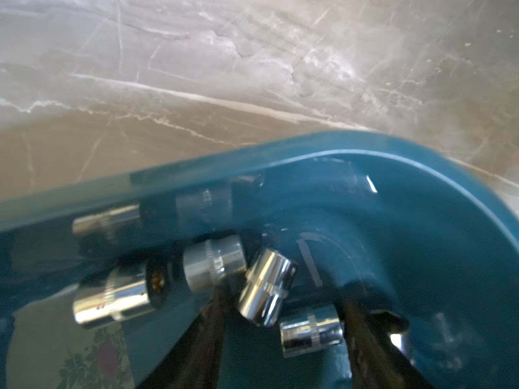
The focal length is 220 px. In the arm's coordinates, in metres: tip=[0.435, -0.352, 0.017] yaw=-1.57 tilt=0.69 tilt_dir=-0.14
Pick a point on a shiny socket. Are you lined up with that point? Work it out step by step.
Shiny socket: pixel (270, 273)
Where the gripper would land if lowered vertically: (281, 311)
Error right in the image ≈ -0.006 m
Error up in the image ≈ 0.016 m
Image right, in the arm's axes = (cos(yaw), sin(yaw)) = (cos(-1.57), sin(-1.57)) = (0.001, -1.000)
Image up, in the arm's axes = (-sin(yaw), cos(yaw)) = (1.000, 0.001)
Move = error right × image right + error up × image up = -0.006 × (0.001, -1.000) + 0.016 × (1.000, 0.001) = (0.016, 0.006) m
Goal = tip + move = (0.435, -0.352) + (0.016, 0.006) = (0.451, -0.346) m
Distance to move = √(0.016² + 0.006²) = 0.017 m
Lined up (within 0.02 m)? 0.017 < 0.02, so yes
